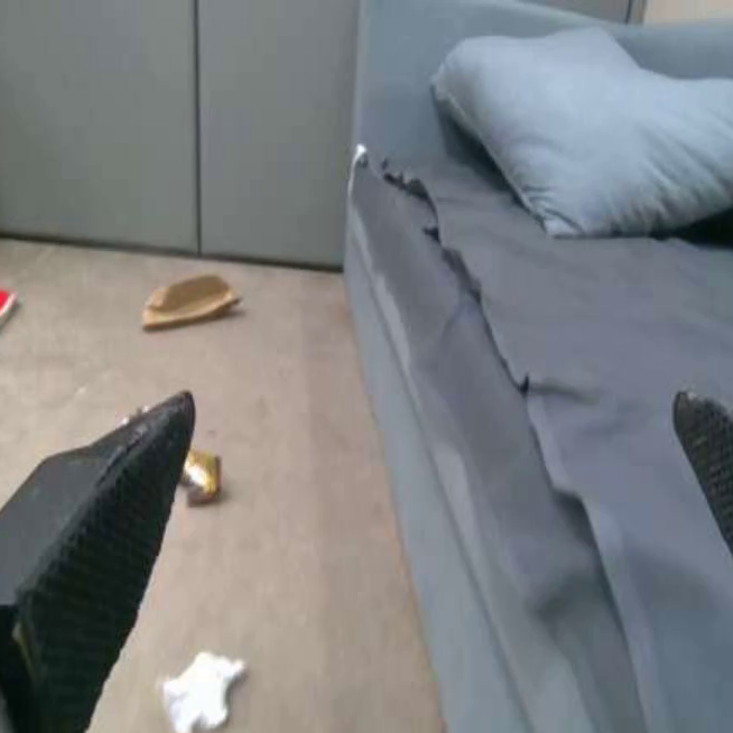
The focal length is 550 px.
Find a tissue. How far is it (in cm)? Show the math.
Position in the image: (202, 690)
Edges: (186, 667), (227, 721)
Span in pixels = √((227 - 186)² + (721 - 667)²) = 68 px
Physical span ≈ 6.3 cm
Depth = focal length · physical span / span in pixels = 550 · 6.3 / 68 = 51.0 cm
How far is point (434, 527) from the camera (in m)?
0.55
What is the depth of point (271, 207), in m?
1.50
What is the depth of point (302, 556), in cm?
69.7
